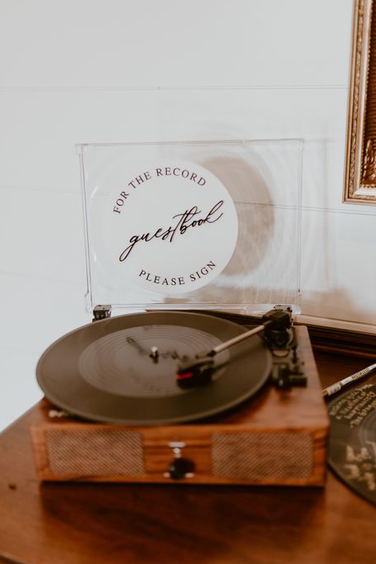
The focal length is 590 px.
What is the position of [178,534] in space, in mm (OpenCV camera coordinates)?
(-11, 312, 727)

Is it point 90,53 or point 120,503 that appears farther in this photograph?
point 90,53

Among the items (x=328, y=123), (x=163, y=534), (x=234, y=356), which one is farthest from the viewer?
(x=328, y=123)

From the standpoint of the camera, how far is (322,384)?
1.03m

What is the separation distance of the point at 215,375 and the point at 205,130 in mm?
574

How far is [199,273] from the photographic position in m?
1.15

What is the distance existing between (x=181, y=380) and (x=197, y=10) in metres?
0.74

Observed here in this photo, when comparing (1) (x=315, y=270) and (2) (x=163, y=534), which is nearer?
(2) (x=163, y=534)

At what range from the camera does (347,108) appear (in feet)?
3.53

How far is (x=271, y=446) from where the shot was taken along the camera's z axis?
30.2 inches

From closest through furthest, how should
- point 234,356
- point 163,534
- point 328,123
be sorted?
point 163,534
point 234,356
point 328,123

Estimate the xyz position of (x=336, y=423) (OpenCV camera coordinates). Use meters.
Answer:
(0.23, 0.22, 0.91)

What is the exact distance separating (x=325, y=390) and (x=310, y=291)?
29 cm

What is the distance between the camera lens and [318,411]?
782 mm

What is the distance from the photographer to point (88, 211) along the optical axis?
1.18 metres

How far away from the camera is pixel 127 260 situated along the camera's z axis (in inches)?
46.0

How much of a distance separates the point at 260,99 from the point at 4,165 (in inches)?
26.5

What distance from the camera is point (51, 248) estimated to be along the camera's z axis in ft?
4.82

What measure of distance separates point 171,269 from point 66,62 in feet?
1.78

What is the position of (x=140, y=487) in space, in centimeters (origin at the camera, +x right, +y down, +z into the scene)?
(-7, 28, 81)

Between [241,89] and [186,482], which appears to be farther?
[241,89]

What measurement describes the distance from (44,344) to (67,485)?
80 cm

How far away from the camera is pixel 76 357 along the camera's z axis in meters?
0.92
